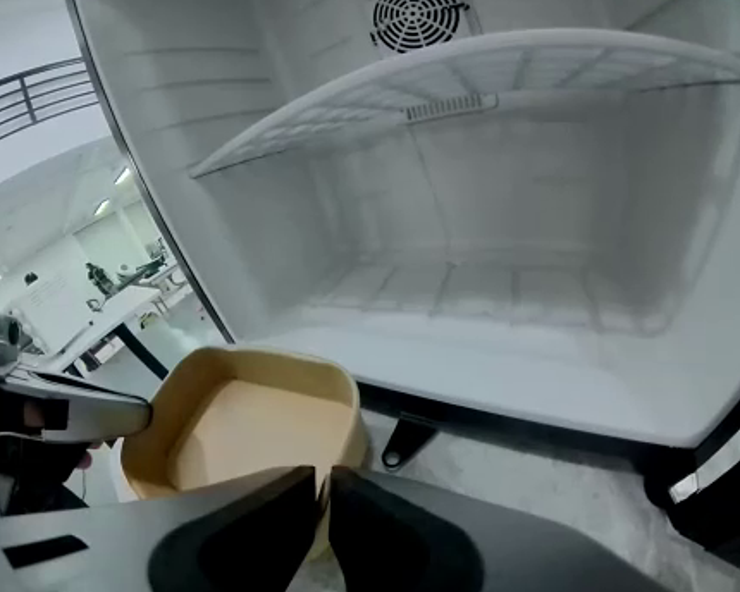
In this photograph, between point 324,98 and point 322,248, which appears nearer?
point 324,98

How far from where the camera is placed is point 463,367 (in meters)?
0.161

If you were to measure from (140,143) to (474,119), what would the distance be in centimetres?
29.4

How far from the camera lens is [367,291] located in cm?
26.9

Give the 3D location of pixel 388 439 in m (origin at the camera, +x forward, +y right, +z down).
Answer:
(0.170, 0.016, 0.102)

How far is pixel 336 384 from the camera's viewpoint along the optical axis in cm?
14.4

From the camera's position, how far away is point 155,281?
2.950m

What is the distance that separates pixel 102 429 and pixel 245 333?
0.164 meters

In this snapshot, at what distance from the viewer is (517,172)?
0.240 metres

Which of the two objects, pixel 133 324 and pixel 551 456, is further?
pixel 133 324

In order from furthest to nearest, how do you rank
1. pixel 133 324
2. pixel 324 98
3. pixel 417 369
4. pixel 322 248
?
pixel 133 324
pixel 322 248
pixel 417 369
pixel 324 98

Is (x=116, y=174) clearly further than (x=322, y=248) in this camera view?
Yes

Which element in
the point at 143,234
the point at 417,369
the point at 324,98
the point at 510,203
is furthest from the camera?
the point at 143,234

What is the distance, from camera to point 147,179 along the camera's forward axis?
0.525ft

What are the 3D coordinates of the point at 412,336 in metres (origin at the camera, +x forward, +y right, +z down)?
(0.196, 0.032, 0.030)

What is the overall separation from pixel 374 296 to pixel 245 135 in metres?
0.175

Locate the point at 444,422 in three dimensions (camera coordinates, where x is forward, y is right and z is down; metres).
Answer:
(0.167, 0.055, 0.086)

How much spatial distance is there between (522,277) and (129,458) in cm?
35.1

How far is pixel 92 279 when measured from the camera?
3142mm

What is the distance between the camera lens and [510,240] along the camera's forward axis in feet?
0.900

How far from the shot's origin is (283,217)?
283mm

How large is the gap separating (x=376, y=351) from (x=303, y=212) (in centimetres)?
20.6

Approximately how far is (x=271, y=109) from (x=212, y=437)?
346 millimetres
